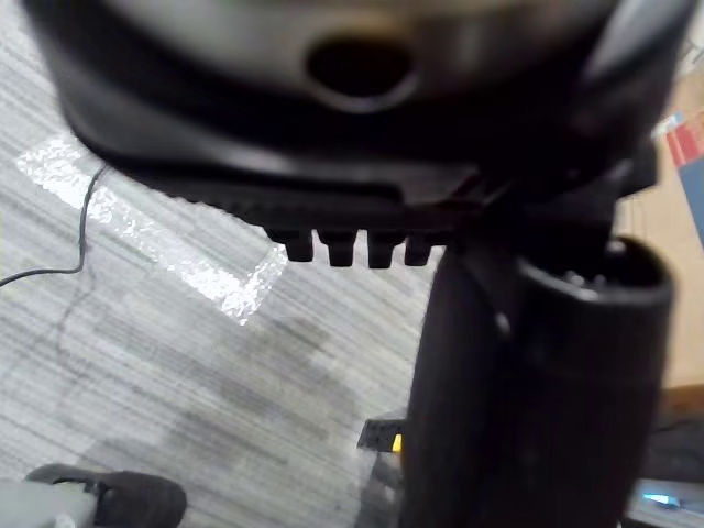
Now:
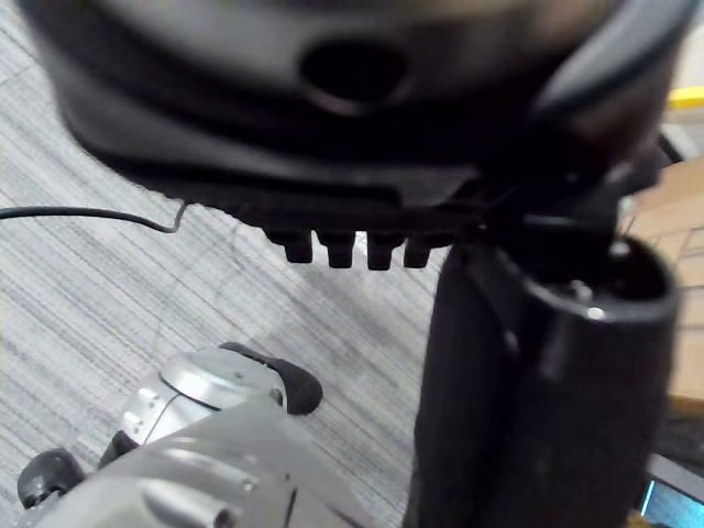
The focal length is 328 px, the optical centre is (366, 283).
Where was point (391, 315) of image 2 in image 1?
[269, 380]
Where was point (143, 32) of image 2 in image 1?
on the gripper
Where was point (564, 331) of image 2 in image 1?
on the gripper
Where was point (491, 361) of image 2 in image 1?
on the gripper
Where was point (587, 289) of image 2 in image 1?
on the gripper
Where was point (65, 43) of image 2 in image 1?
on the gripper
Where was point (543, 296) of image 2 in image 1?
on the gripper
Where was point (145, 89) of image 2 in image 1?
on the gripper
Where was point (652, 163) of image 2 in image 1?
on the gripper
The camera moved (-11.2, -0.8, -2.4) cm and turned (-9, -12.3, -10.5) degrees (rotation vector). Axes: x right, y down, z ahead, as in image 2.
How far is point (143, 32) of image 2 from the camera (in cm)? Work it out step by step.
Same point in image 1: it moves with the camera, so can't triangulate
Depth by eye ≈ 4.0 cm
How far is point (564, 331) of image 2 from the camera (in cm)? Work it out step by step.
Same point in image 1: it moves with the camera, so can't triangulate
Depth by eye ≈ 4.3 cm
